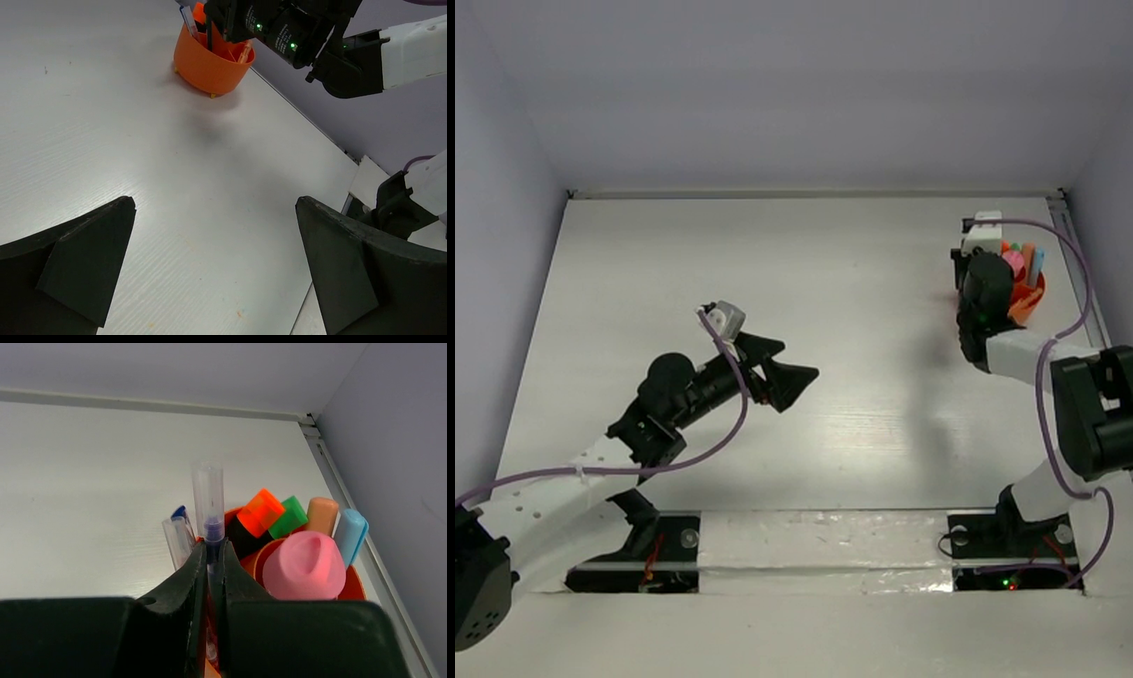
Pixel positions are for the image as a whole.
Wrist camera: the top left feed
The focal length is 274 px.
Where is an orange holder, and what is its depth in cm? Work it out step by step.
Position in the image: (209, 70)
Edge pixels: (177, 44), (244, 75)
Size in the image = sqrt((244 - 177)^2 + (75 - 44)^2) = 74 px
Actual size ≈ 13.8 cm
Distance from the camera = focal length * actual size / size in the image = 274 * 13.8 / 74 = 51.1 cm
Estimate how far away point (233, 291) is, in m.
0.34
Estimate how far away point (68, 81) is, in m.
0.41
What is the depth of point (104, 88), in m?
0.44
